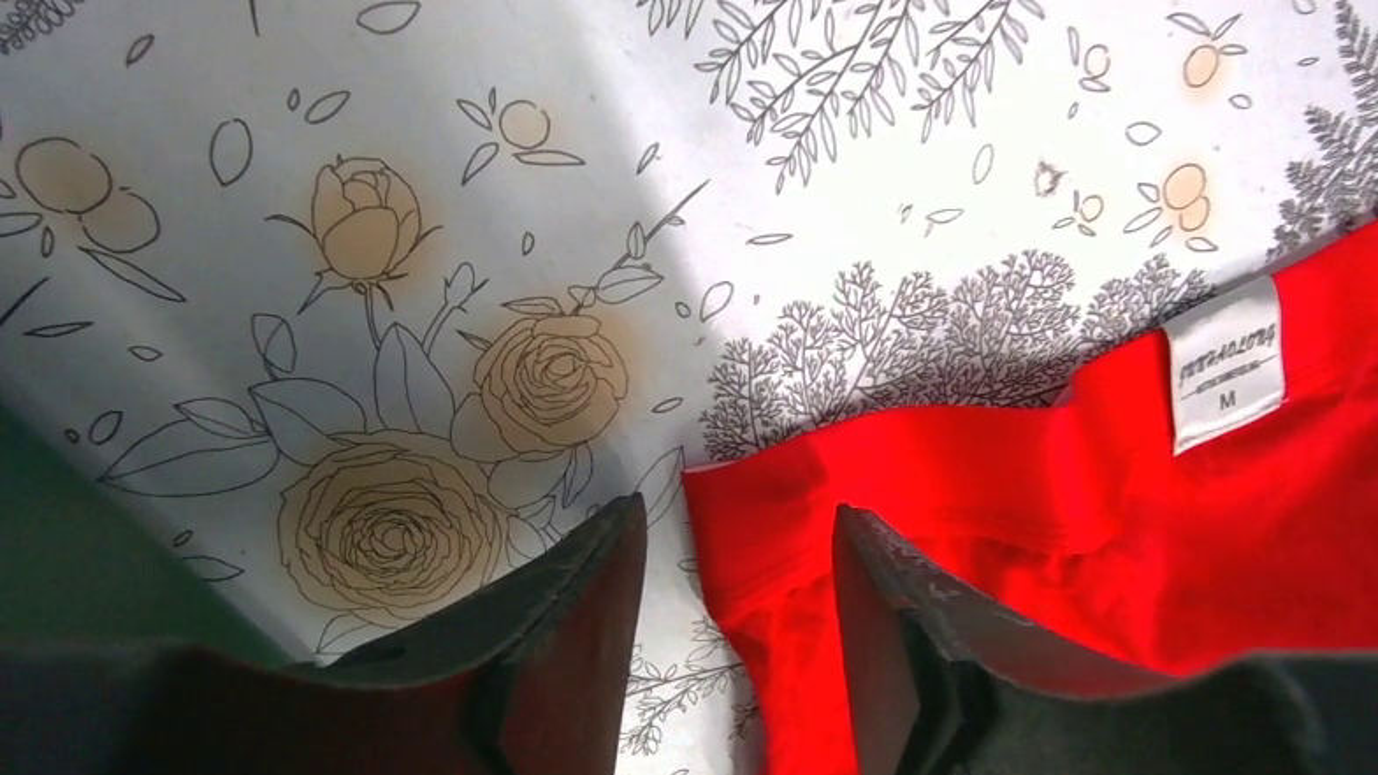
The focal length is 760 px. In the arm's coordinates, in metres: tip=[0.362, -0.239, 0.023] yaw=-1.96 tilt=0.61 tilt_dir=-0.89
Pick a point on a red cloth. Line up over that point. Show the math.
Red cloth: at (1296, 536)
Where the gripper would land: (734, 519)
Gap right in the image: about 0.159 m
Gap up in the image: about -0.029 m
Image right, in the arm's axes = (cos(yaw), sin(yaw)) = (cos(-1.96), sin(-1.96)) = (-0.379, -0.925)
Image up, in the arm's axes = (-sin(yaw), cos(yaw)) = (0.925, -0.379)
Move = gap right * image right + gap up * image up = 0.159 * (-0.379, -0.925) + (-0.029) * (0.925, -0.379) = (-0.087, -0.136) m
Target = tip + move = (0.362, -0.239) + (-0.087, -0.136) = (0.275, -0.375) m
Length of the move = sqrt((-0.087)^2 + (-0.136)^2) = 0.161 m
Lined up already (within 0.02 m)? 0.161 >= 0.02, so no
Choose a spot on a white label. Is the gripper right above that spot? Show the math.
White label: at (1224, 334)
Where the gripper would land: (734, 519)
Gap right in the image: about 0.121 m
Gap up in the image: about 0.029 m
Image right, in the arm's axes = (cos(yaw), sin(yaw)) = (cos(-1.96), sin(-1.96)) = (-0.379, -0.925)
Image up, in the arm's axes = (-sin(yaw), cos(yaw)) = (0.925, -0.379)
Move = gap right * image right + gap up * image up = 0.121 * (-0.379, -0.925) + 0.029 * (0.925, -0.379) = (-0.019, -0.123) m
Target = tip + move = (0.362, -0.239) + (-0.019, -0.123) = (0.343, -0.362) m
Length of the move = sqrt((-0.019)^2 + (-0.123)^2) = 0.124 m
Lined up (within 0.02 m)? 0.124 >= 0.02, so no
